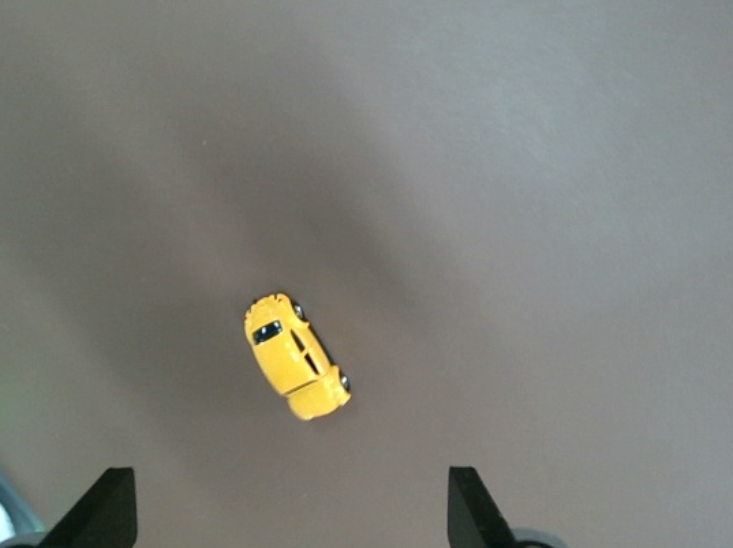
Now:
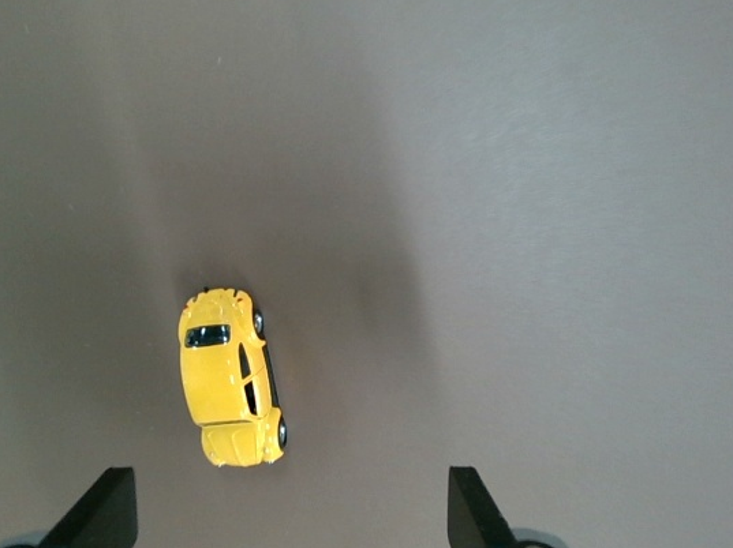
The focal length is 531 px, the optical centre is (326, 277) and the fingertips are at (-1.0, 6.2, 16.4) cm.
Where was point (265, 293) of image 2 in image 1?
[297, 289]
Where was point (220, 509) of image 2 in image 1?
[322, 450]
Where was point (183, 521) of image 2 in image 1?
[300, 467]
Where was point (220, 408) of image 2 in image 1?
[294, 378]
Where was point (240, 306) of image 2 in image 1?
[282, 304]
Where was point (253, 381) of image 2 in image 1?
[309, 352]
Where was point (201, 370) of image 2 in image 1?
[271, 356]
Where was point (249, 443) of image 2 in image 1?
[323, 396]
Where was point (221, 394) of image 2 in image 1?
[291, 369]
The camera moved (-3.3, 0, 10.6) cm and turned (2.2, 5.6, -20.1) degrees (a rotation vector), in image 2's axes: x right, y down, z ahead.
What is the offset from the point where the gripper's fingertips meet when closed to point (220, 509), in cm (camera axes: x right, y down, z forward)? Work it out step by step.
Match in image 1: (322, 450)
Lens distortion: small
Without the rotation = (322, 450) rotated by (-2.2, -5.6, 20.1) degrees = (206, 453)
Disparity in y = 453 − 509 = -56 px
Pixels from centre = 453 − 277 = 176 px
Depth = (focal length × move down − pixels from centre × move ahead) ÷ disparity = (531 × 0 − 176 × 10.6) ÷ (-56) = (0 − 1865.6) ÷ (-56) = -1865.6 ÷ (-56) = 33.3 cm
Right of the camera = (x − centre x) × depth ÷ focal length = (220 − 326) × 33.3 ÷ 531 = -6.6 cm
Down from the camera = (y − centre y) × depth ÷ focal length = (509 − 277) × 33.3 ÷ 531 = 14.5 cm
Offset = (right, down, depth) − fingertips = (-6.6, 14.5, 33.3) − (-1.0, 6.2, 16.4) = (-5.6, 8.3, 16.9) cm
Is that point where the fingertips would close? no
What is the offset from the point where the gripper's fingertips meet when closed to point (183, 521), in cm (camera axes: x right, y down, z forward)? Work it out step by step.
Match in image 1: (300, 467)
Lens distortion: small
Without the rotation = (300, 467) rotated by (-2.2, -5.6, 20.1) degrees = (178, 463)
Disparity in y = 463 − 521 = -58 px
Pixels from centre = 463 − 277 = 186 px
Depth = (focal length × move down − pixels from centre × move ahead) ÷ disparity = (531 × 0 − 186 × 10.6) ÷ (-58) = (0 − 1971.6) ÷ (-58) = -1971.6 ÷ (-58) = 34.0 cm
Right of the camera ≈ -9.2 cm
Down from the camera ≈ 15.8 cm
Offset = (right, down, depth) − fingertips = (-9.2, 15.8, 34.0) − (-1.0, 6.2, 16.4) = (-8.2, 9.6, 17.6) cm
Is that point where the fingertips would close? no
